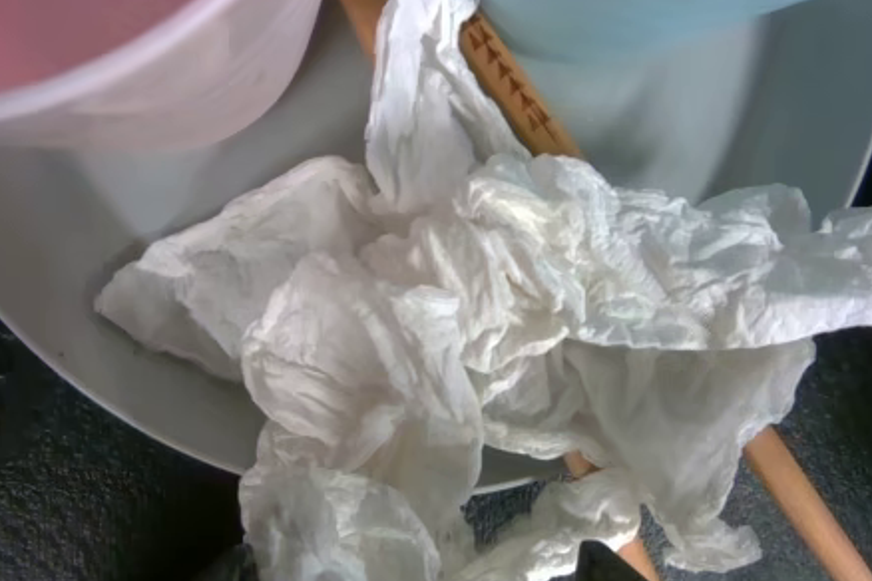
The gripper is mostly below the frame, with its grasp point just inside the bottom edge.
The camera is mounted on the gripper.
* **TCP correction for the plate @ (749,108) (inches; use signs: + is right and down):** [3, -2]
* **the plate z-depth (inches):** 6
